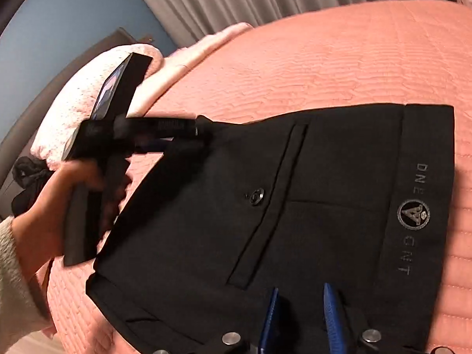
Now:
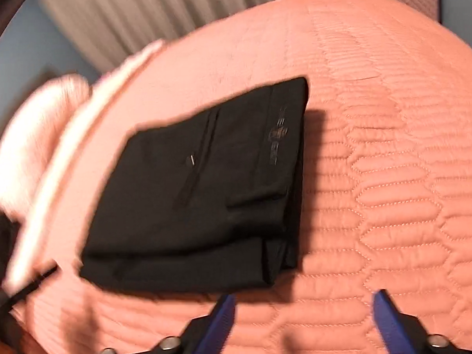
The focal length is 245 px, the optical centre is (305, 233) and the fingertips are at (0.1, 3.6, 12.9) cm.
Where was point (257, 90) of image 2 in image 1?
[376, 108]
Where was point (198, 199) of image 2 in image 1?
[269, 279]
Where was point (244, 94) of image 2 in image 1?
[354, 107]
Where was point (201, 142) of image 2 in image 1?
[278, 170]
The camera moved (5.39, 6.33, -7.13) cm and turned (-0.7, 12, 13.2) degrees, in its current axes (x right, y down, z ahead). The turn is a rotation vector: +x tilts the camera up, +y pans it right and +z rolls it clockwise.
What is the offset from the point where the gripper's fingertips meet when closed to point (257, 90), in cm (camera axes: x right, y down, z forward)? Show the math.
Match in image 1: (376, 108)
Lens distortion: too large to triangulate
Depth ≈ 22.9 cm
Right of the camera ≈ -5.3 cm
Down from the camera ≈ -15.4 cm
Offset = (right, down, depth) - fingertips = (-5.3, -15.4, 22.9) - (0.1, 3.6, 12.9) = (-5.4, -19.0, 10.0) cm
Is that point where the fingertips would close? no
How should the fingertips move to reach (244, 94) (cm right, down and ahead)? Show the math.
Match in image 1: (354, 107)
Lens distortion: too large to triangulate
Depth ≈ 23.4 cm
Right of the camera ≈ -6.8 cm
Down from the camera ≈ -15.4 cm
Offset = (right, down, depth) - fingertips = (-6.8, -15.4, 23.4) - (0.1, 3.6, 12.9) = (-6.9, -19.0, 10.5) cm
Is that point where the fingertips would close? no
